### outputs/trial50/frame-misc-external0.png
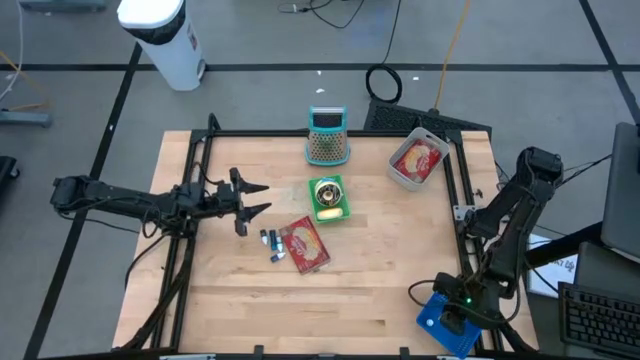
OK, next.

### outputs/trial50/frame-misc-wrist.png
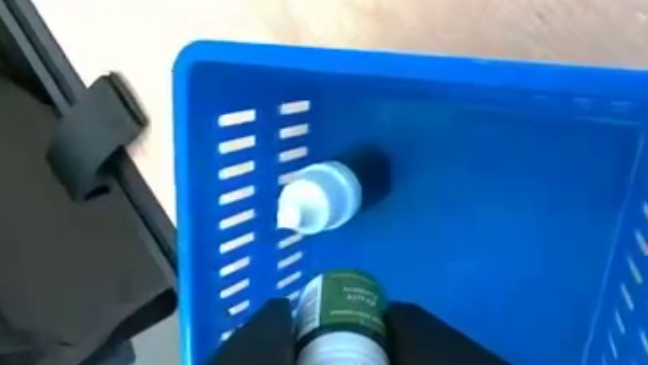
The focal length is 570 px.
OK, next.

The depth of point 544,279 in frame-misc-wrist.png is 17 centimetres.
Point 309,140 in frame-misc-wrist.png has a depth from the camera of 18 centimetres.
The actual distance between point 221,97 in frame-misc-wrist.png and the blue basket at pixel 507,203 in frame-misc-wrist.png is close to 8 centimetres.
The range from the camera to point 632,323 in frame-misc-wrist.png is 14 centimetres.
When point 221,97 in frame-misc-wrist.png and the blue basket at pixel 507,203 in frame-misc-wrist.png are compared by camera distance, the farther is the blue basket at pixel 507,203 in frame-misc-wrist.png.
